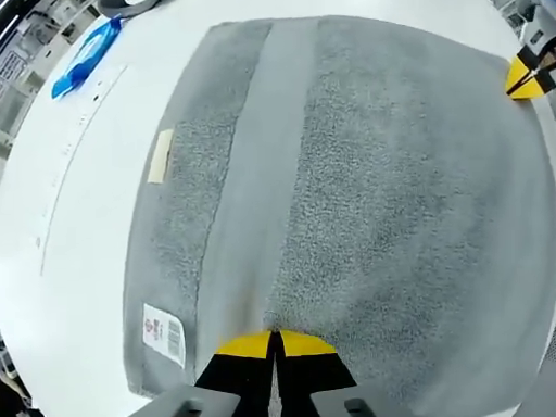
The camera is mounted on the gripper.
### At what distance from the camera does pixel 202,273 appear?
about 124 millimetres

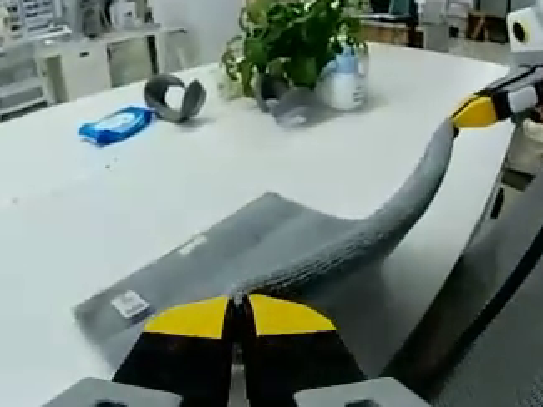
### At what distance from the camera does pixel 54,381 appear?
about 273 millimetres

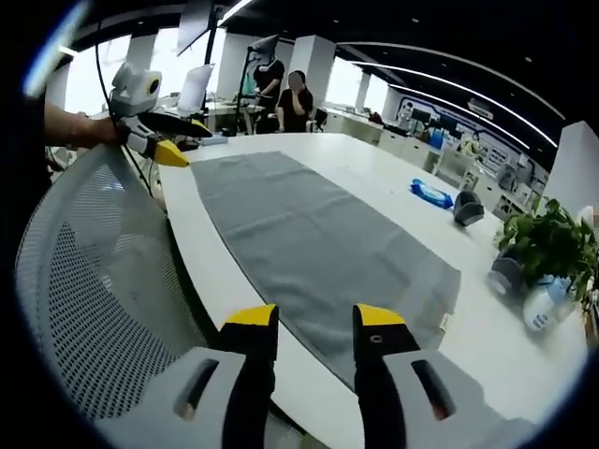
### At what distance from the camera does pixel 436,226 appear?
about 476 millimetres

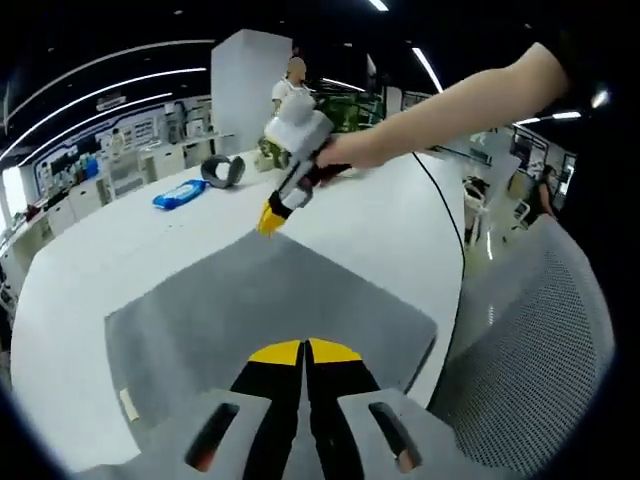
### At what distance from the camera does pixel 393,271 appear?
about 328 millimetres

